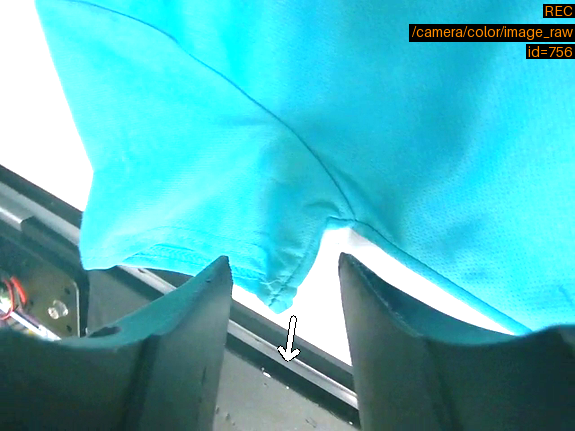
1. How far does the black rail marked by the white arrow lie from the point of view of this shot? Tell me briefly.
That's 20.2 cm.
